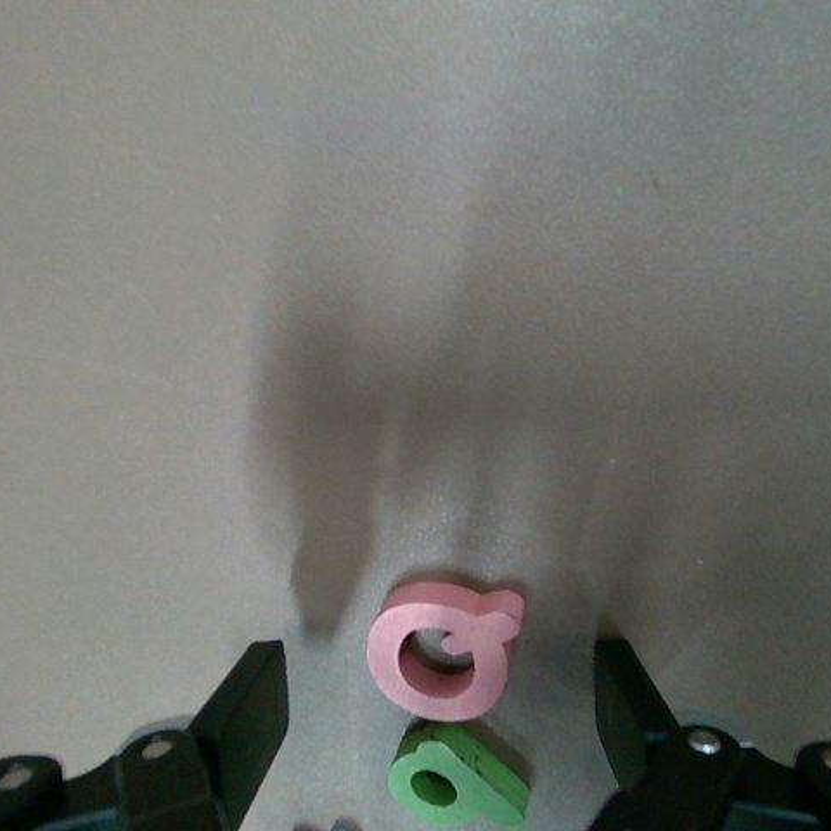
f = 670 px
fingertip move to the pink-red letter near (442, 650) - Right by 1 millimeter, then up by 7 millimeters, then back by 9 millimeters
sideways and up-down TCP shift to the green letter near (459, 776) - Right by 5 millimeters, then down by 23 millimeters
